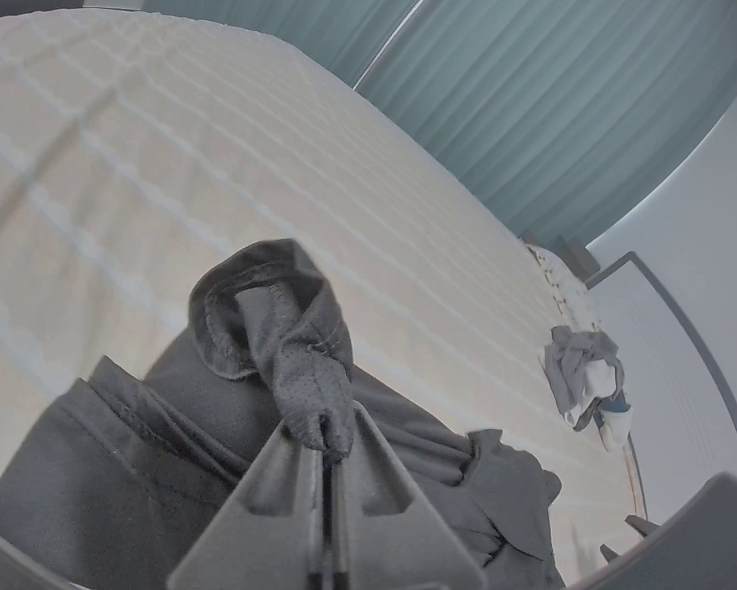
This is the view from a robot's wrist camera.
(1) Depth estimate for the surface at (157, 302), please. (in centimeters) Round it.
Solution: 16cm
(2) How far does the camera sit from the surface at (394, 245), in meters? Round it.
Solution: 0.41m
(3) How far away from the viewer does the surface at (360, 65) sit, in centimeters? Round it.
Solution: 121cm
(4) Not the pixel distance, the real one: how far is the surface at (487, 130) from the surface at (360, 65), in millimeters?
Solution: 761mm
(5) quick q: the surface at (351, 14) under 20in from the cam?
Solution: no
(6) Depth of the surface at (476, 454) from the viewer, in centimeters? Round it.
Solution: 25cm
